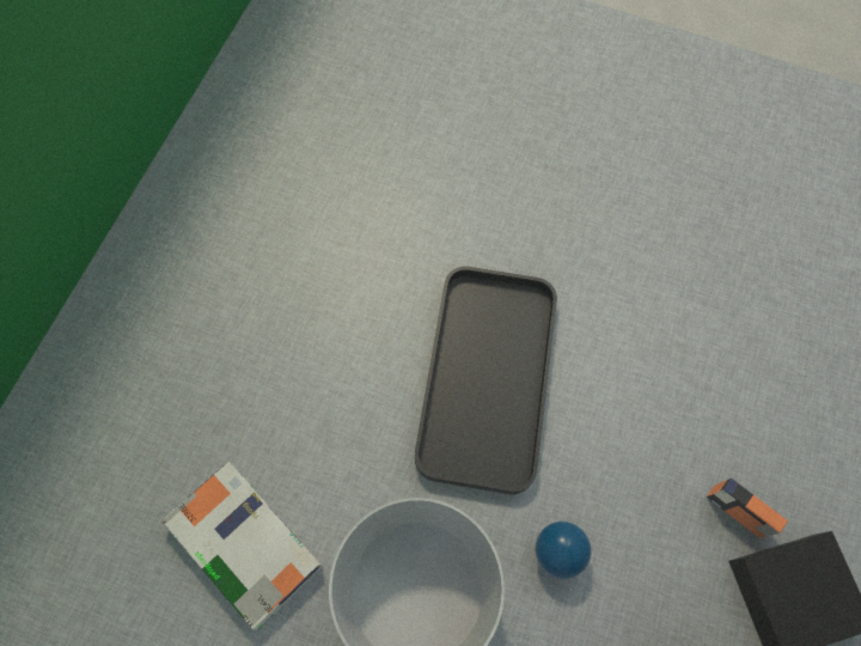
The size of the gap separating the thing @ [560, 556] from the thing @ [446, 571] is 0.038 m.
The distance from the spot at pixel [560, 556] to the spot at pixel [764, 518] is 0.161 m.
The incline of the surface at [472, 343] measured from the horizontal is 0 deg.
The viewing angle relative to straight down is 21 deg.
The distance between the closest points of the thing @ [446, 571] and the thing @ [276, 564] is 0.020 m.
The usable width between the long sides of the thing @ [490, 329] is 0.094 m.
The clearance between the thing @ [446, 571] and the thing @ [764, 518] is 0.189 m.
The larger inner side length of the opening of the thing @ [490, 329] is 0.183 m.
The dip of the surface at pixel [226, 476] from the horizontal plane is 0 deg.
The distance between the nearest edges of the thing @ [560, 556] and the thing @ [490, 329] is 0.033 m.
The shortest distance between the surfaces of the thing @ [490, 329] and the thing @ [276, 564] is 0.105 m.
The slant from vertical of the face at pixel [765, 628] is 1 deg.
